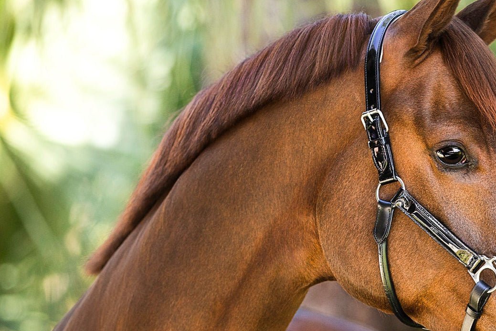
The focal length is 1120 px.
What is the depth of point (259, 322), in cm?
167.7
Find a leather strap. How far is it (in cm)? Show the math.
Pixel: (374, 104)
Endpoints: (376, 24), (380, 183)
Apparent span = sqrt((380 - 376)**2 + (183 - 24)**2) = 159 px
True span ~ 23.0 cm
Distance from the camera = focal length * true span / apparent span = 1120 * 23.0 / 159 = 162.0 cm
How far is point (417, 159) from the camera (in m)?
1.597
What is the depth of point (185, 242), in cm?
168.4
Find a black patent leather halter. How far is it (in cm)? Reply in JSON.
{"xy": [435, 226], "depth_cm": 157.3}
